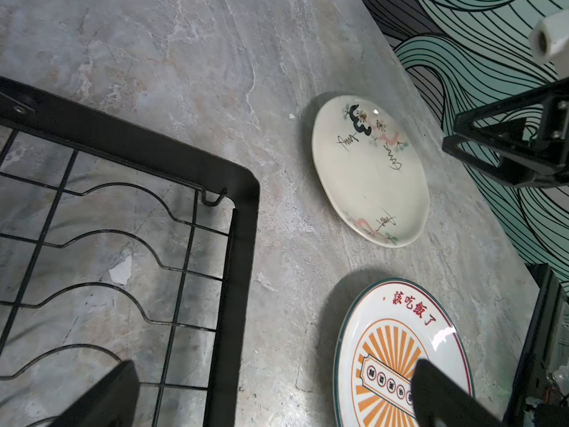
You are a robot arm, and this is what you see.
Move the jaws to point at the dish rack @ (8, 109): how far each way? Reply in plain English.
Getting the TCP in line with the dish rack takes 16.3 centimetres left and 6.0 centimetres up.

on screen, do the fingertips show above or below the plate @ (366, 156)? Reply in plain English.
In the shot, the fingertips are below the plate @ (366, 156).

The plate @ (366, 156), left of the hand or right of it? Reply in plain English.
The side of the gripper that the plate @ (366, 156) is on is the right.

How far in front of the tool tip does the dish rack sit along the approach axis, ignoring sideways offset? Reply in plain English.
The dish rack lies ahead of the gripper tips, along the gripper axis, by 11.8 centimetres.

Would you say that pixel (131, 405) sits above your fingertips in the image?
No.

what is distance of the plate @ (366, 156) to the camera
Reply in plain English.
Looking through the camera, the plate @ (366, 156) is about 38.6 centimetres away.

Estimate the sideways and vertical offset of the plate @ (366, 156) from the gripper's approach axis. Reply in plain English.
In the end effector's frame, pointing the fingers straight at the plate @ (366, 156) calls for a shift of 12.5 centimetres right and 3.0 centimetres down.

